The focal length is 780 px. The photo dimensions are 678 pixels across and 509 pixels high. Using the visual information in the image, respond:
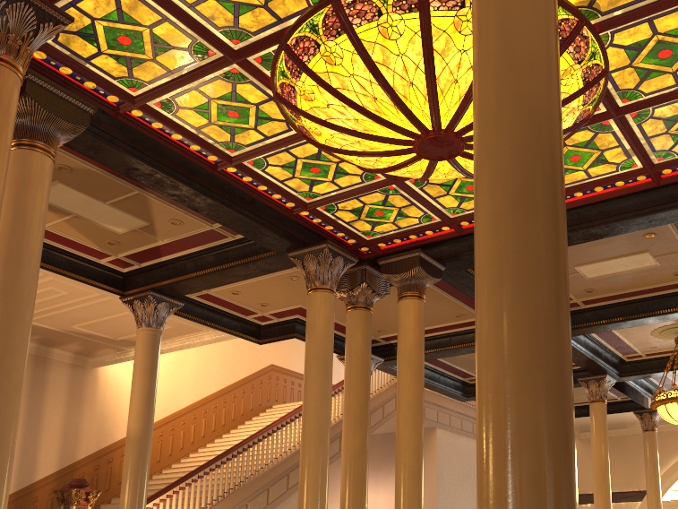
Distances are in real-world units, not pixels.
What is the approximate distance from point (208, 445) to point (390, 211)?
36.4 ft

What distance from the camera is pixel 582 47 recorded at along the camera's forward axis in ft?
21.1

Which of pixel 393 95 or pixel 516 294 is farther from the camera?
pixel 393 95

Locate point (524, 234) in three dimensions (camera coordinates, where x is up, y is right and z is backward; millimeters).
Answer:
(74, 659, -2774)

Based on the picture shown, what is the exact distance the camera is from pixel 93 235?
35.0 feet

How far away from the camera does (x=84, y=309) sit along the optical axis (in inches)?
546

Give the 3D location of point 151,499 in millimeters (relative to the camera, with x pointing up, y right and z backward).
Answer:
(-3941, -2979, -12497)

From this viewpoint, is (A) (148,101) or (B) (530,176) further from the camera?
(A) (148,101)

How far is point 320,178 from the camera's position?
8976 millimetres

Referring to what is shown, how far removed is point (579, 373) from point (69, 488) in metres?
10.4

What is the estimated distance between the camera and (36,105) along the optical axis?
6.93m

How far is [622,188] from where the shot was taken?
8.85 m

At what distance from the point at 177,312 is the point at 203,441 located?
708 cm

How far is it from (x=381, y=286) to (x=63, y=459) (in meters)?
8.72

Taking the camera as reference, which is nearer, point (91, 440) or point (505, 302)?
point (505, 302)

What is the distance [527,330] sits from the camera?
8.64 feet

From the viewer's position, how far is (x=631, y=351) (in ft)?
49.3

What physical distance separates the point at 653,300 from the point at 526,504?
10634mm

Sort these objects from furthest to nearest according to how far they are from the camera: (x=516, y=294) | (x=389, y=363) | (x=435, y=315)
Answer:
(x=389, y=363), (x=435, y=315), (x=516, y=294)

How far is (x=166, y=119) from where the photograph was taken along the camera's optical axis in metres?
7.99

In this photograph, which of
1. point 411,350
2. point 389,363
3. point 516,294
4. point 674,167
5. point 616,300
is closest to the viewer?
point 516,294

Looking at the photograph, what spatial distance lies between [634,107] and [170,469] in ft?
44.3

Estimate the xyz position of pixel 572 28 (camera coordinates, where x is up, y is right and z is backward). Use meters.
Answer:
(1.75, 1.81, -6.27)
